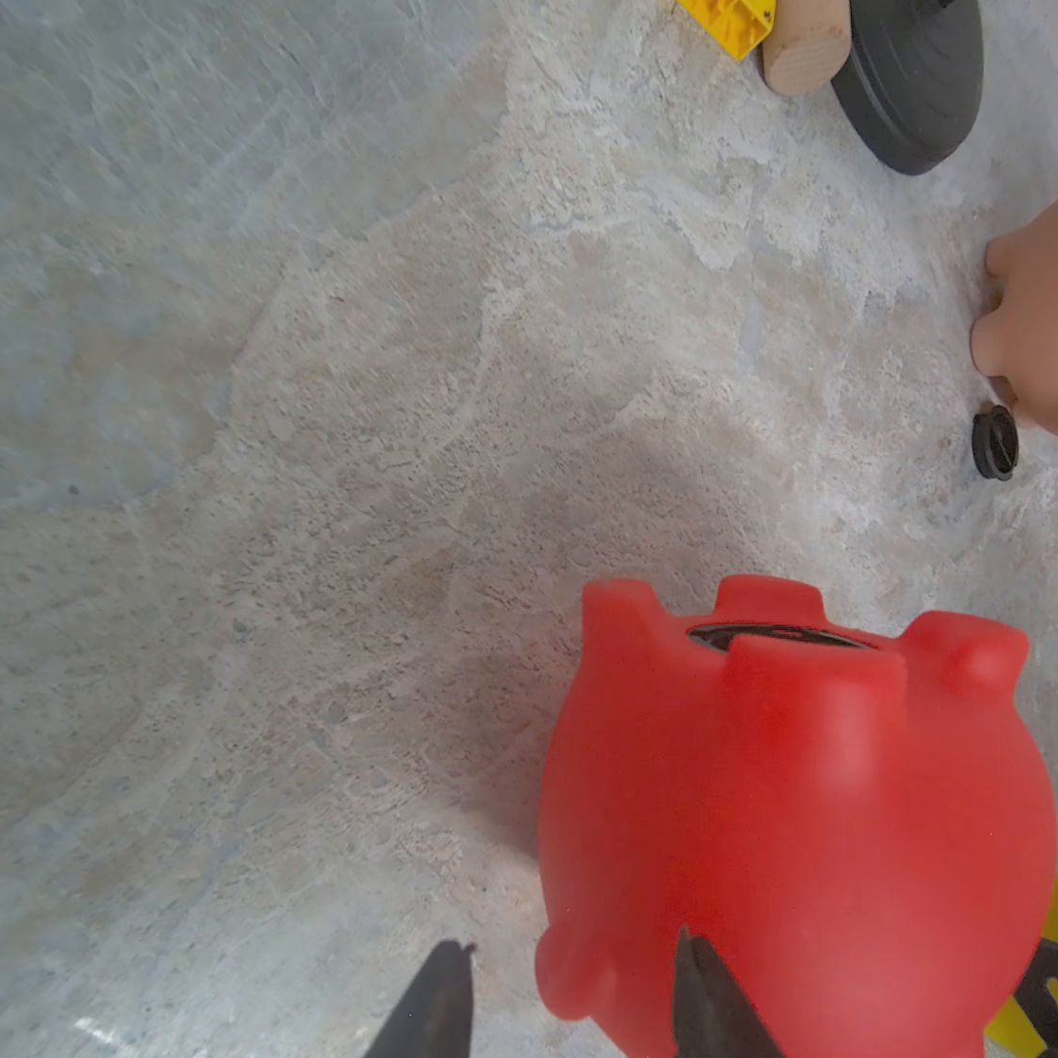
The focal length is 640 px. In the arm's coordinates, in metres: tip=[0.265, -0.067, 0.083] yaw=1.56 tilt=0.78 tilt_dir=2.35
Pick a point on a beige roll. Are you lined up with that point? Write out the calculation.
Beige roll: at (810, 37)
Spot straight below the gripper: (409, 837)
Offset right in the picture ~ 0.125 m
Offset up in the picture ~ 0.230 m
Picture right, in the arm's axes = (cos(yaw), sin(yaw)) = (cos(1.56), sin(1.56)) = (0.011, 1.000)
Picture up, in the arm's axes = (-sin(yaw), cos(yaw)) = (-1.000, 0.011)
Move = offset right * picture right + offset up * picture up = 0.125 * (0.011, 1.000) + 0.230 * (-1.000, 0.011) = (-0.229, 0.128) m
Target = tip + move = (0.265, -0.067) + (-0.229, 0.128) = (0.036, 0.061) m
Distance to move = sqrt((-0.229)**2 + 0.128**2) = 0.262 m
Lined up (within 0.02 m)? 0.262 >= 0.02, so no
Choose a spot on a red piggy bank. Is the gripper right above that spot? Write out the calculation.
Red piggy bank: at (798, 793)
Spot straight below the gripper: (409, 837)
Offset right in the picture ~ 0.032 m
Offset up in the picture ~ 0.021 m
Picture right, in the arm's axes = (cos(yaw), sin(yaw)) = (cos(1.56), sin(1.56)) = (0.011, 1.000)
Picture up, in the arm's axes = (-sin(yaw), cos(yaw)) = (-1.000, 0.011)
Move = offset right * picture right + offset up * picture up = 0.032 * (0.011, 1.000) + 0.021 * (-1.000, 0.011) = (-0.021, 0.032) m
Target = tip + move = (0.265, -0.067) + (-0.021, 0.032) = (0.244, -0.035) m
Distance to move = sqrt((-0.021)**2 + 0.032**2) = 0.038 m
Lined up (within 0.02 m)? 0.038 >= 0.02, so no
